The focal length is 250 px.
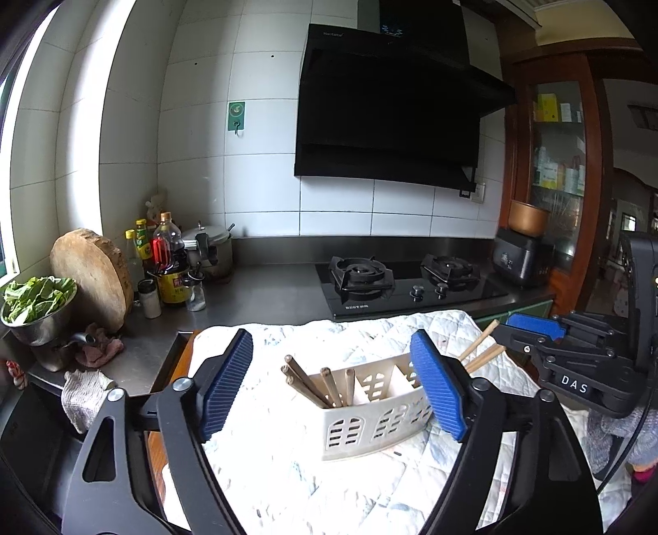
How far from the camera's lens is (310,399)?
0.707ft

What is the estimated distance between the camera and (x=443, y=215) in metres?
1.186

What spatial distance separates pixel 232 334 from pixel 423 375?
0.542m

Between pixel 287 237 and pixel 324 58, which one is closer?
pixel 324 58

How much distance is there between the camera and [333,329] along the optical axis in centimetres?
60.3

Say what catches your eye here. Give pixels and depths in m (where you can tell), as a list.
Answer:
- rice cooker (520,259): 0.894 m
- white quilted cloth (288,473): 0.256 m
- cream plastic utensil holder (370,424): 0.259 m
- black gas stove (411,284)
- round chopping board (93,276)

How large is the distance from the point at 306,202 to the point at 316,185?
8.4 cm

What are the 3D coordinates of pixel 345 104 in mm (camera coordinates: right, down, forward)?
(52, -628, 842)

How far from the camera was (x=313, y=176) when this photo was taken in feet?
3.321

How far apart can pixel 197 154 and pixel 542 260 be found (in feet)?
5.166

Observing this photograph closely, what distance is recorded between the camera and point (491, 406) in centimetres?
6.4

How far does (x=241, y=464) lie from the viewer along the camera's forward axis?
25.9 cm

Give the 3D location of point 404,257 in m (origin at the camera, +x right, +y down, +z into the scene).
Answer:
(0.351, -0.045, 1.194)

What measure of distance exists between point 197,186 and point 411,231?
3.290ft

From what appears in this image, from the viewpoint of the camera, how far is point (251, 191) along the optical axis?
98.4cm

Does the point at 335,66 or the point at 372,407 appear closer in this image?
the point at 372,407

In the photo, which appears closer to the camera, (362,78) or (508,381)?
(508,381)

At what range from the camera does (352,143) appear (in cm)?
91.3
